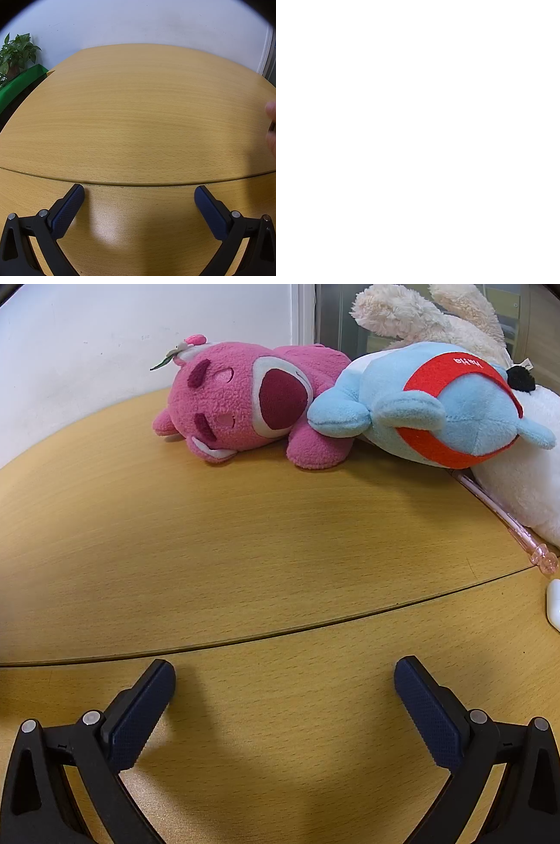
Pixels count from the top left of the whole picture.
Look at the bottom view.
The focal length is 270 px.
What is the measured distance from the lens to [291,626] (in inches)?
4.73

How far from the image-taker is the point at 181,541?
15.8 cm

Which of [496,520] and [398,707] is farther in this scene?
[496,520]

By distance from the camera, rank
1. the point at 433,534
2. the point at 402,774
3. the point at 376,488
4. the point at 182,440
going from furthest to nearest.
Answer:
the point at 182,440
the point at 376,488
the point at 433,534
the point at 402,774

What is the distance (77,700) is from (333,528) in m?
0.18

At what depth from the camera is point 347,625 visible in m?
0.12

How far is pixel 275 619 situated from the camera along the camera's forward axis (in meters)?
0.12

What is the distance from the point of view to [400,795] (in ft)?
0.22

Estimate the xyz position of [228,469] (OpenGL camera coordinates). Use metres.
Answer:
(-0.043, 0.080, -0.211)

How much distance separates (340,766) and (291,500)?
160 mm

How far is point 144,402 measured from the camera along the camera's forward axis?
46.9cm

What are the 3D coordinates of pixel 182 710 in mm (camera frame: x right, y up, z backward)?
(-42, -62, -95)

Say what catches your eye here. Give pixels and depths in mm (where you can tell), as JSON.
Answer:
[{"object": "fuzzy pink plush", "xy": [249, 403], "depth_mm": 177}, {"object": "soft blue plush", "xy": [434, 410], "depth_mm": 112}, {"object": "shaggy white plush", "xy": [540, 473]}, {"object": "slim translucent pink pen", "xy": [510, 521]}]

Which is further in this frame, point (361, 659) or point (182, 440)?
point (182, 440)

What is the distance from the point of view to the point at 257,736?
0.09 m

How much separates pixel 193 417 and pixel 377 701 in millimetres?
230

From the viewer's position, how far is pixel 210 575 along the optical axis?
140 millimetres

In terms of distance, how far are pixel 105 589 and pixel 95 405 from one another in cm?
81.0
